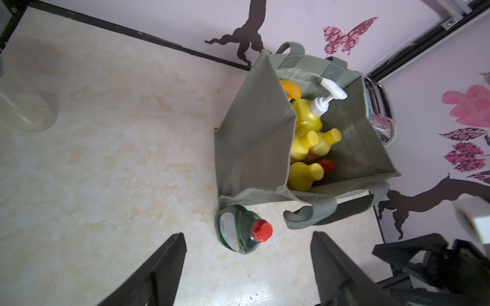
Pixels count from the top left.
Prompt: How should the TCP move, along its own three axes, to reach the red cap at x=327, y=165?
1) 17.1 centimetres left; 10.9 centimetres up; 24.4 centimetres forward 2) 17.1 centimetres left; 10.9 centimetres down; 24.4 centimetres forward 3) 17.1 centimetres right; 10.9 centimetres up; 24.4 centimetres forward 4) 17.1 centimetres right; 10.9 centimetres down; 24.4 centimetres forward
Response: 4

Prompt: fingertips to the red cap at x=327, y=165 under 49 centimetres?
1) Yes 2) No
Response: 1

